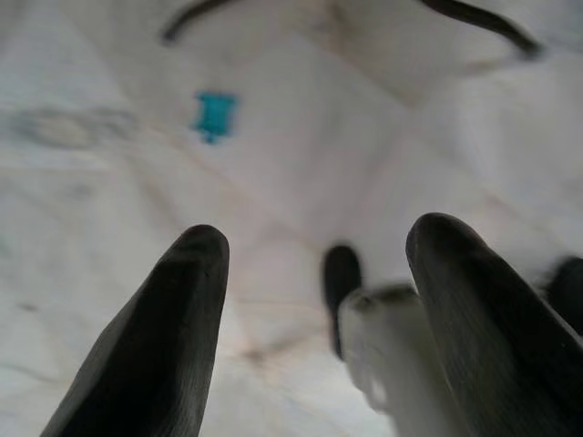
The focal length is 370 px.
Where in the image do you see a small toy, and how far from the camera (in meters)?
[214, 116], 0.631 meters

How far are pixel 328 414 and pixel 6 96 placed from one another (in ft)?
2.956

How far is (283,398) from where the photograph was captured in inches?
25.67

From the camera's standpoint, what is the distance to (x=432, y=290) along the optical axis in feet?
0.279

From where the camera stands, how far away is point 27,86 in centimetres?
77.1

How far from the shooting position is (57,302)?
2.449 ft

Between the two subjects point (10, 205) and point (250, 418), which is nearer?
point (250, 418)

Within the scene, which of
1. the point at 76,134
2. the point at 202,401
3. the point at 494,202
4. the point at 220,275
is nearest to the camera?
the point at 202,401

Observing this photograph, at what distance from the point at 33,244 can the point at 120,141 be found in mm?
291

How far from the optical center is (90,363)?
60mm

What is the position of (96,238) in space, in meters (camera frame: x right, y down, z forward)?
(-0.390, 0.040, 0.726)

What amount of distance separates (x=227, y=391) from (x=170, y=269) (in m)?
0.673

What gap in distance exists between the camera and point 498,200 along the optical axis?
1.998 ft

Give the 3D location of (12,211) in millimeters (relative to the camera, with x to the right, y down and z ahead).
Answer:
(-580, -13, 758)

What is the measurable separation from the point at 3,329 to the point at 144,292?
929 millimetres

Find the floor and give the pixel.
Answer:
[110, 199]

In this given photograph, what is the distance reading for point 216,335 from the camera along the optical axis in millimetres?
91

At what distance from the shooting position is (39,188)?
747 millimetres
